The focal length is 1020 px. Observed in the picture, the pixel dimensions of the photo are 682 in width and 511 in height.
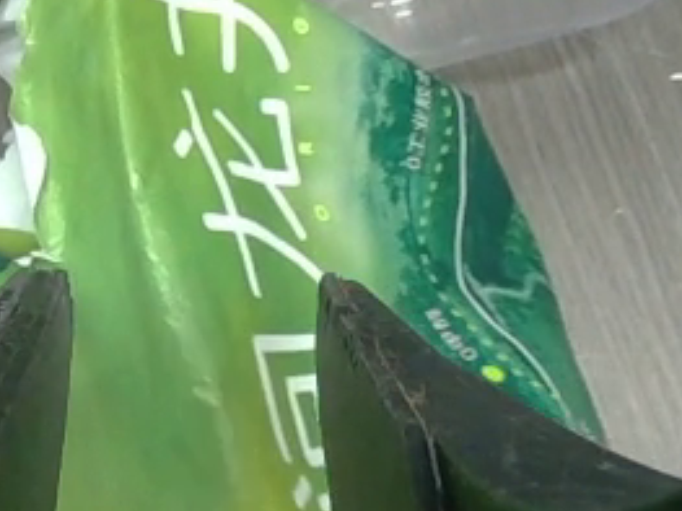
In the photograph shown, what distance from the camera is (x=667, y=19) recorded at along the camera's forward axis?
37.5 centimetres

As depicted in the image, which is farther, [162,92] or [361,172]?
[361,172]

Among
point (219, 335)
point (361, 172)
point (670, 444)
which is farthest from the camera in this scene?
point (670, 444)

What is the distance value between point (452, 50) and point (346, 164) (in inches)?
6.11

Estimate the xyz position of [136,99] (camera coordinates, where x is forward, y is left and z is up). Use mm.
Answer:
(184, 38, 29)

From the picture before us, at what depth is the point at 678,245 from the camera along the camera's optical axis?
362 mm

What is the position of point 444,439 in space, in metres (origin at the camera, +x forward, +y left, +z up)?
(0.088, -0.008, -0.015)

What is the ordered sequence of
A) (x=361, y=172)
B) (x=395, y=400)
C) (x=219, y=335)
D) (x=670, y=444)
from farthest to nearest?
(x=670, y=444), (x=361, y=172), (x=219, y=335), (x=395, y=400)

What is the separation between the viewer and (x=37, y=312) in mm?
121

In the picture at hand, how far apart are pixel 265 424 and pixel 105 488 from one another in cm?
2.9

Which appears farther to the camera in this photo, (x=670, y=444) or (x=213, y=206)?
(x=670, y=444)

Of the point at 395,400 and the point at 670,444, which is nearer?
the point at 395,400

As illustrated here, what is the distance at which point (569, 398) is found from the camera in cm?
25.2

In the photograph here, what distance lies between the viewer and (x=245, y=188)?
0.653ft

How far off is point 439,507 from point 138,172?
115 millimetres

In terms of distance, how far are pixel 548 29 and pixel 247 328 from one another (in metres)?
0.235

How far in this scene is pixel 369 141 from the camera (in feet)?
0.784

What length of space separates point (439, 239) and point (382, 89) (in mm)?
39

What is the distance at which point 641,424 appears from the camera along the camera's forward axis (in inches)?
13.89

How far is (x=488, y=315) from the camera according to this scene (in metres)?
0.252

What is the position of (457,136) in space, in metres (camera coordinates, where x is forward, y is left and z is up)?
(0.260, -0.029, 0.030)

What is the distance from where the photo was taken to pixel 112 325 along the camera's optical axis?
0.173 metres

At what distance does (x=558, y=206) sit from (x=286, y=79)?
17.0cm
